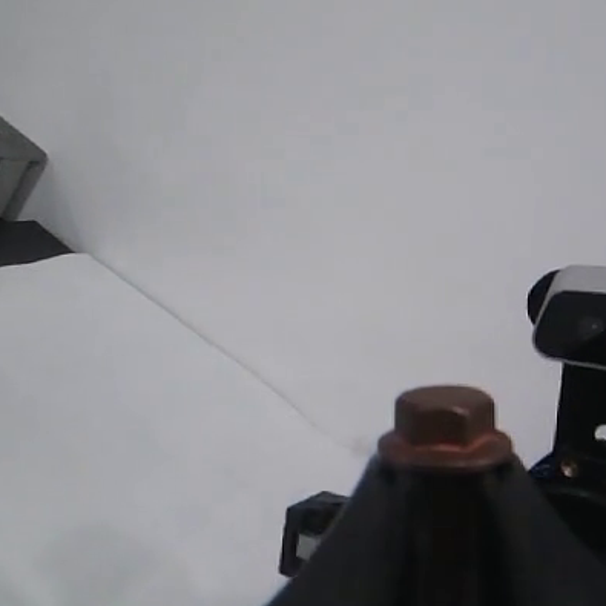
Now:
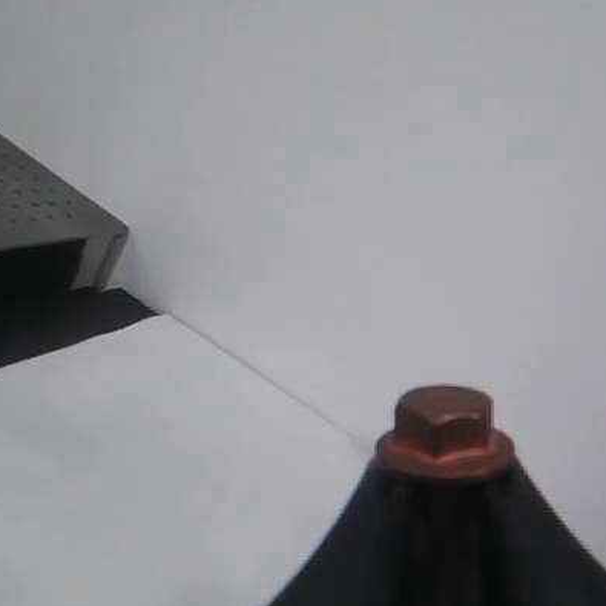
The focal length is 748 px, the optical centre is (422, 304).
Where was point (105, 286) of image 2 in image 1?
[16, 216]
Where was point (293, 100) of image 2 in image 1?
[243, 28]
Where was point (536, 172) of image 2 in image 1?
[496, 125]
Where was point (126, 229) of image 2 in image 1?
[44, 156]
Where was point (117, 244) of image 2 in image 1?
[33, 172]
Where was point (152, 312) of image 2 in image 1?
[68, 249]
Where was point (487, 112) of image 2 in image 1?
[450, 58]
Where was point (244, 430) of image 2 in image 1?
[166, 378]
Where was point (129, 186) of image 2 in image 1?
[51, 109]
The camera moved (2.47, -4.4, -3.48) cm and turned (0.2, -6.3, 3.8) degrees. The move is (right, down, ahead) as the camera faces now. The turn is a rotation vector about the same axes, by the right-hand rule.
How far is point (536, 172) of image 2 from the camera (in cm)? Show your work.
Match in image 1: (496, 125)
Lens distortion: small
Without the rotation = (496, 125) rotated by (-0.2, 6.3, -3.8) degrees = (568, 118)
Disparity in y = 118 − 172 = -54 px
Pixels from centre = 118 − 304 = -186 px
Depth = (focal length × move down − pixels from centre × move ahead) / disparity = (748 × (-4.4) − (-186) × (-3.48)) / (-54) = (-3291.2 − 647.28) / (-54) = -3938.48 / (-54) = 72.9 cm
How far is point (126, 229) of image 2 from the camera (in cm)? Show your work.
Match in image 1: (44, 156)
Lens distortion: small
Without the rotation = (44, 156) rotated by (-0.2, 6.3, -3.8) degrees = (134, 187)
Disparity in y = 187 − 229 = -42 px
Pixels from centre = 187 − 304 = -117 px
Depth = (focal length × move down − pixels from centre × move ahead) / disparity = (748 × (-4.4) − (-117) × (-3.48)) / (-42) = (-3291.2 − 407.16) / (-42) = -3698.36 / (-42) = 88.1 cm
